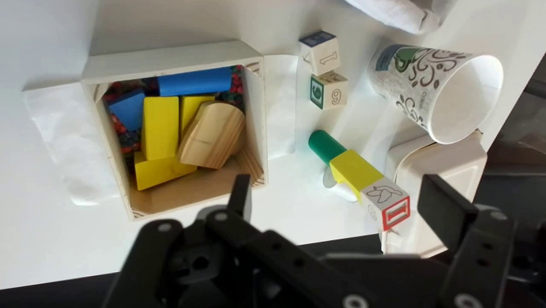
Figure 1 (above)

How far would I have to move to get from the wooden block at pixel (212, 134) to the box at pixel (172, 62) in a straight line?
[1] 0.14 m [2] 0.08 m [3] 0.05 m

2

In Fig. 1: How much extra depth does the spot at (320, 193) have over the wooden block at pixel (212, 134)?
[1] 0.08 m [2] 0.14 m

2

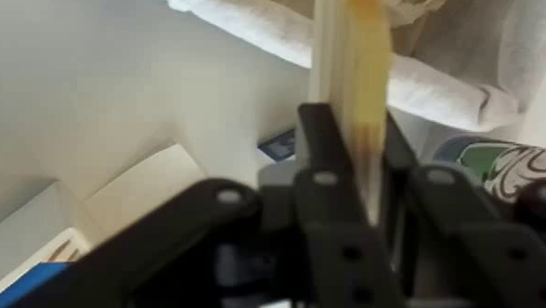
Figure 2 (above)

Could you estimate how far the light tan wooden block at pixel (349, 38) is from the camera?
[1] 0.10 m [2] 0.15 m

2

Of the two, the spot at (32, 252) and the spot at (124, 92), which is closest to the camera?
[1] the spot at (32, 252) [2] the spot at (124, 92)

1

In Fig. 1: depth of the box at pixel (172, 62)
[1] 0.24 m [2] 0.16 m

1

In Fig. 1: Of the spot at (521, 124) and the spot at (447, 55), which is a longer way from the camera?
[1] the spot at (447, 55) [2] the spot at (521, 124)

2

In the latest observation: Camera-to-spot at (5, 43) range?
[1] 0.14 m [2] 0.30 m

2

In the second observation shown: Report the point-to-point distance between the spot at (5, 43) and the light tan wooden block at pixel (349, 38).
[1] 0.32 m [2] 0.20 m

2

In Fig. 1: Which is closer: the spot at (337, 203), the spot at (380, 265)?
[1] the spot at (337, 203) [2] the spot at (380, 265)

2

